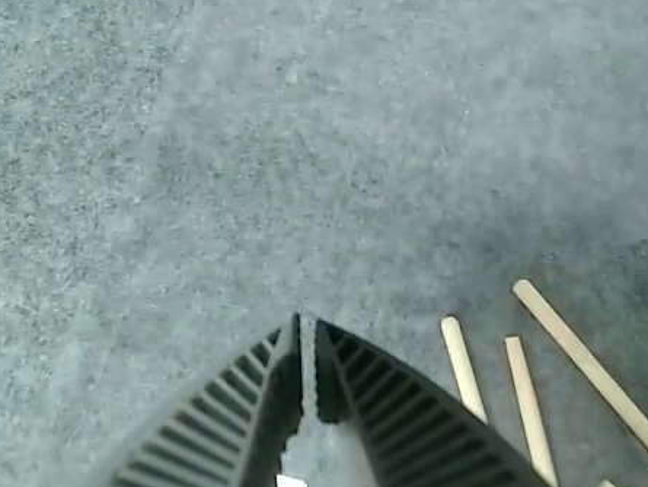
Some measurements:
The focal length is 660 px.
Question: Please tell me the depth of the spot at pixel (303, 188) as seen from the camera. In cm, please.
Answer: I'd estimate 22.3 cm.

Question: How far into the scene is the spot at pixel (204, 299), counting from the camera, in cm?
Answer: It's about 22.2 cm away.

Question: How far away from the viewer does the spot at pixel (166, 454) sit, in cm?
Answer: That's 9.4 cm.

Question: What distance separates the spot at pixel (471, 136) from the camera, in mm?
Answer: About 218 mm from the camera.

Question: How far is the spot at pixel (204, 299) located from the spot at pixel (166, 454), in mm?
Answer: I get 130 mm.

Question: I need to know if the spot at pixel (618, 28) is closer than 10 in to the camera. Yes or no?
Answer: Yes

